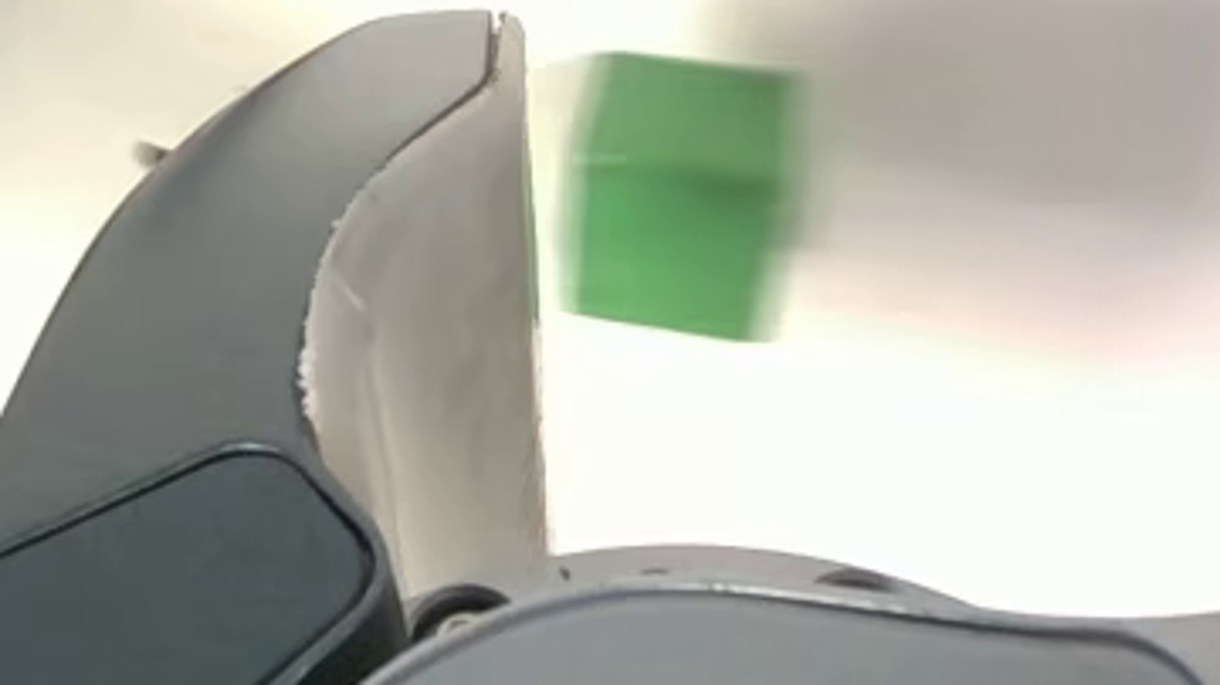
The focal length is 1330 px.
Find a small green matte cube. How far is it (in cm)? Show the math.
Pixel: (689, 147)
Endpoints: (666, 327), (698, 61)
Span in the image = √((698 - 666)² + (327 - 61)²) = 268 px
Real span ≈ 5.4 cm
Distance = focal length · real span / span in the image = 1330 · 5.4 / 268 = 26.8 cm
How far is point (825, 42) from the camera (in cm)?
26.6
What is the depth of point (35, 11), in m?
0.301
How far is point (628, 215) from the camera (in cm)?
24.8
